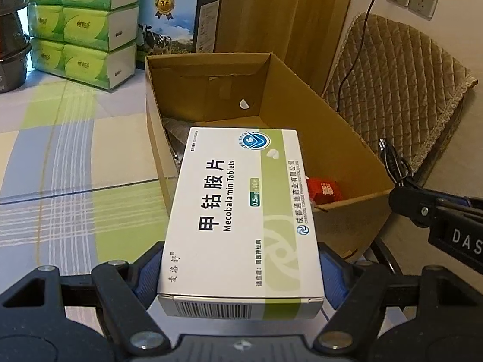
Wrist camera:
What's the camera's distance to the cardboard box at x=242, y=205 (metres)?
0.157 metres
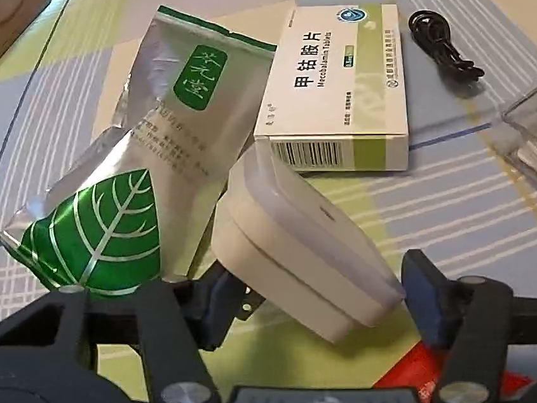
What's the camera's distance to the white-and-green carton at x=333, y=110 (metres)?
0.227 metres
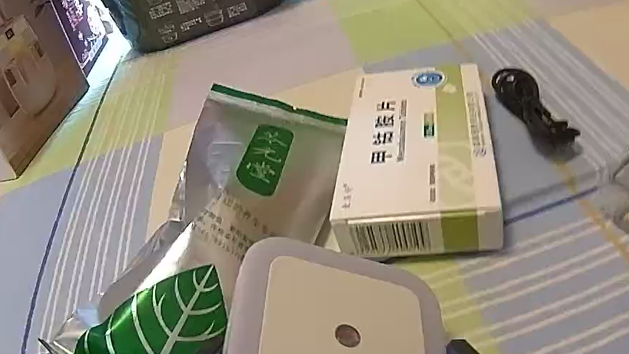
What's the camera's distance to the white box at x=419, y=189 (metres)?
0.225 metres
